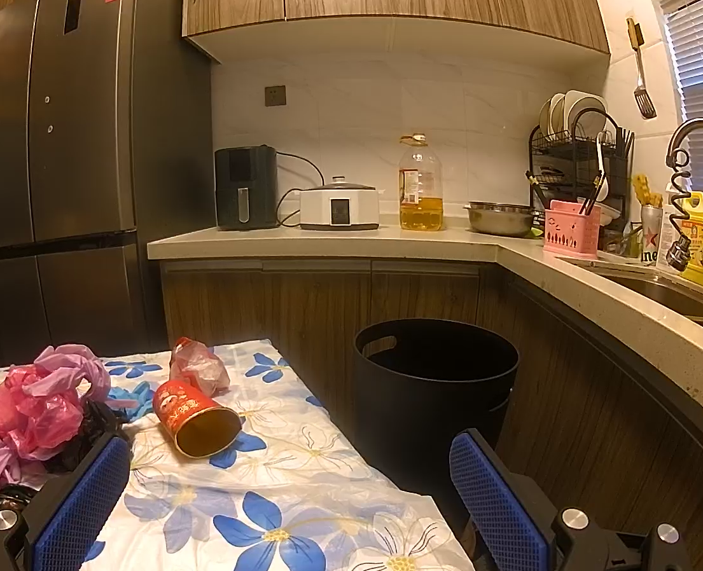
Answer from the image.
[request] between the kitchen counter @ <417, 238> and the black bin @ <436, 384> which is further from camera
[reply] the kitchen counter
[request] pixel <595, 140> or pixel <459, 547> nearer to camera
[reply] pixel <459, 547>
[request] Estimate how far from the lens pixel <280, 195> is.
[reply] approx. 150.6 centimeters
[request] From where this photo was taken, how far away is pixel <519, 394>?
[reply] approx. 81.5 centimeters
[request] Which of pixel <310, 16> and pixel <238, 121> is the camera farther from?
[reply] pixel <238, 121>
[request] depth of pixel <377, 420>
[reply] approx. 44.7 centimeters
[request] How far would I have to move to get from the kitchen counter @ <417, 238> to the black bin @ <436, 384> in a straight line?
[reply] approx. 68.7 centimeters
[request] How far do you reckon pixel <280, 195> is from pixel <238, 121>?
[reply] approx. 37.1 centimeters
